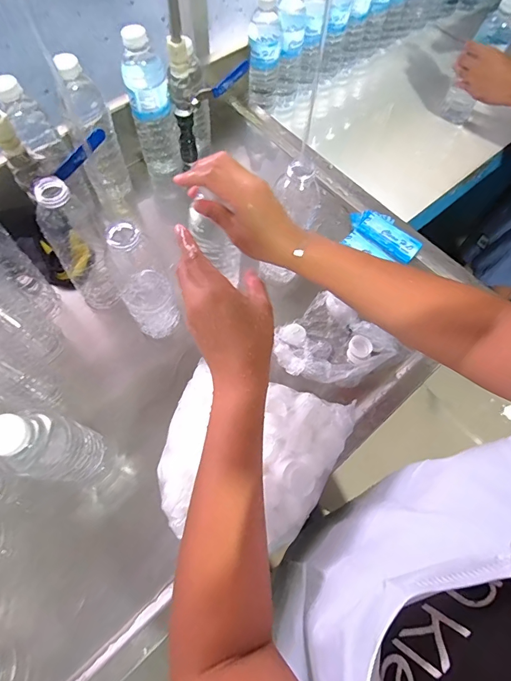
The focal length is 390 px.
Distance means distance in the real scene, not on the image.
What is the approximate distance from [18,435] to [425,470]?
13.36 inches

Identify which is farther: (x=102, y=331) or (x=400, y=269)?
(x=102, y=331)

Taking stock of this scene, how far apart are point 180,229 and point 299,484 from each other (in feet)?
0.950

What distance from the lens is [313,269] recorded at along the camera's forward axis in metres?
0.413

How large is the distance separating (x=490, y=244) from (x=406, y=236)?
1.571 feet

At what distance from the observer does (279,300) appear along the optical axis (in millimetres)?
619

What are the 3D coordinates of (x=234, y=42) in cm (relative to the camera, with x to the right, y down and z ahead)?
(-3.8, -53.4, 69.9)

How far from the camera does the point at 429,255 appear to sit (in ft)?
2.066

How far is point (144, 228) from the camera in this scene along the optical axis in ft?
2.463

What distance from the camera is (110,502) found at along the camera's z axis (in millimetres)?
473

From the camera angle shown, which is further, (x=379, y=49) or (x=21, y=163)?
(x=379, y=49)

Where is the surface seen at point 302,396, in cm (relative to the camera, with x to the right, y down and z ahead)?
(5.8, 6.8, 47.2)

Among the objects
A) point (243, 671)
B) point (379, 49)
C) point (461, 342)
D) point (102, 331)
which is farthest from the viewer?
point (379, 49)

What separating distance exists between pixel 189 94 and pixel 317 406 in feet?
1.580

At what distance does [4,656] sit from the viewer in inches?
16.32

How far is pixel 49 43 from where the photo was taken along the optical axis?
56.1cm

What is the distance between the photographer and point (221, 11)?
657 mm

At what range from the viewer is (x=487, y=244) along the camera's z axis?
0.982 meters

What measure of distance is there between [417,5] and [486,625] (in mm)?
1162

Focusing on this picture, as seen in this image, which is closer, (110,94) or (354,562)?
(354,562)

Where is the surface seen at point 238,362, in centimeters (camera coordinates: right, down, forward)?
(-1.5, 1.9, 33.5)

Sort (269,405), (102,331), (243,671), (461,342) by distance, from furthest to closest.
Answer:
(102,331) > (269,405) > (461,342) > (243,671)

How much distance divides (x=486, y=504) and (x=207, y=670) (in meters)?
0.208
